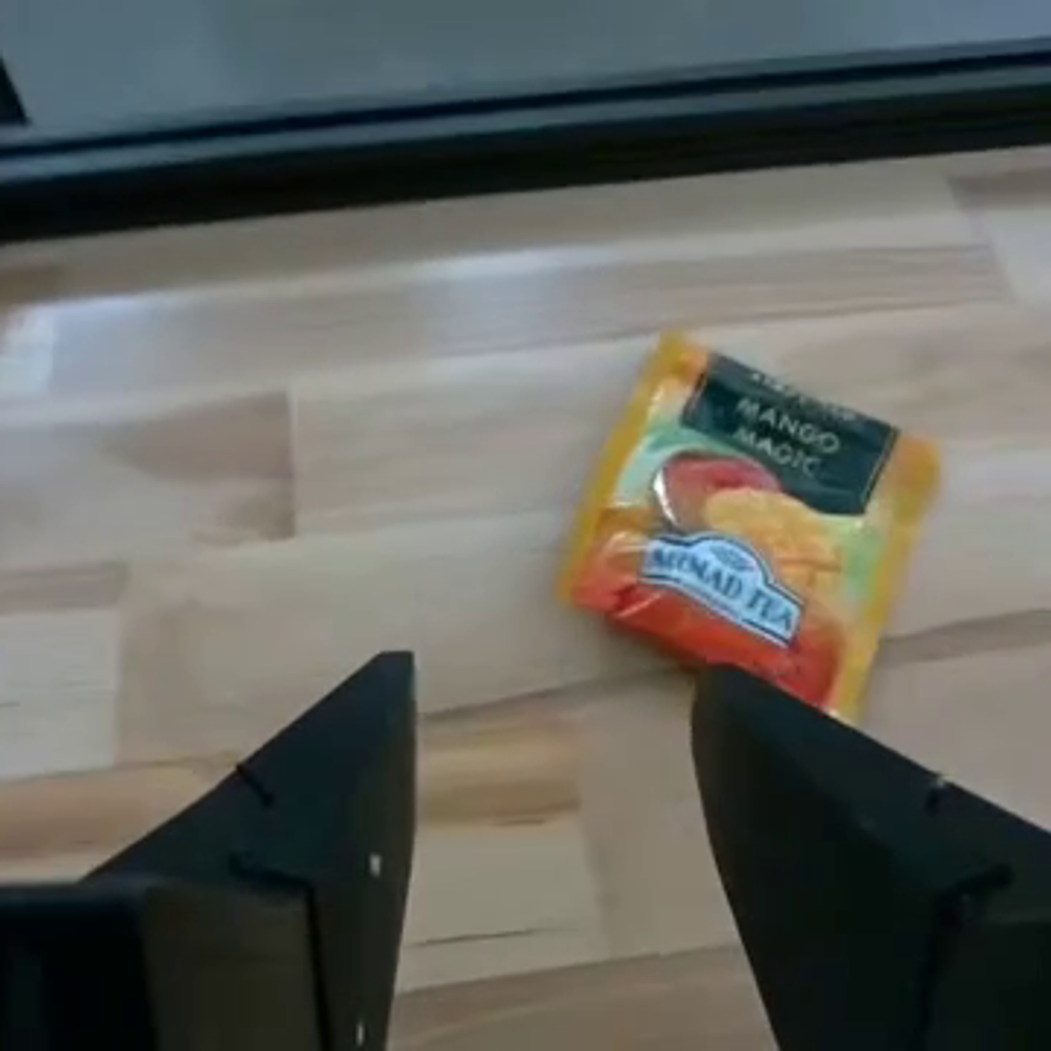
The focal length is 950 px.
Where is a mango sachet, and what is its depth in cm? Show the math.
Position in the image: (760, 491)
Endpoints: (603, 461), (898, 588)
Apparent size = sqrt((898 - 603)^2 + (588 - 461)^2) = 321 px
Real size ≈ 7.4 cm
Depth = focal length * real size / apparent size = 950 * 7.4 / 321 = 21.9 cm
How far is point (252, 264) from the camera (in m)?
0.300
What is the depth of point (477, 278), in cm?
29.5
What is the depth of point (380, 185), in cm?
30.4
